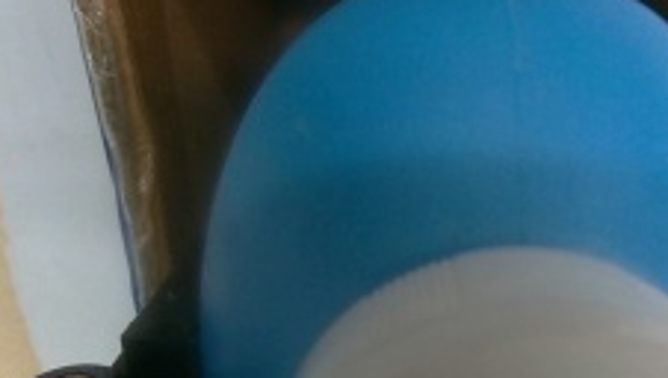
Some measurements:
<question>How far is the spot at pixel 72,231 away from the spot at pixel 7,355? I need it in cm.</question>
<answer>9.2 centimetres.</answer>
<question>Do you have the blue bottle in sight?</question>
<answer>Yes.</answer>
